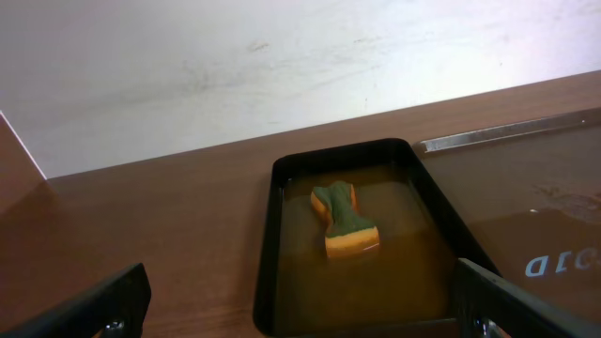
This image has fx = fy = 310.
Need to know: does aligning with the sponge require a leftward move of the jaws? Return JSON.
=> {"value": false}
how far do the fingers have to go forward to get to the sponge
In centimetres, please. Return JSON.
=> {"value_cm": 18.1}
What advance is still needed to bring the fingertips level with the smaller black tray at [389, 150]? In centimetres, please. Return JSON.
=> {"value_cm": 32.9}
